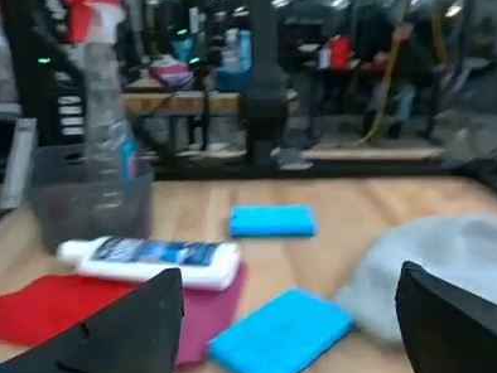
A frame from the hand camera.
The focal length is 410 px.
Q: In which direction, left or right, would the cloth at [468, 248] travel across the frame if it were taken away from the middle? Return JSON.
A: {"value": "right"}
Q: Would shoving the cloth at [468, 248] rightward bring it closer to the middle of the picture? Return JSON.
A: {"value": "no"}
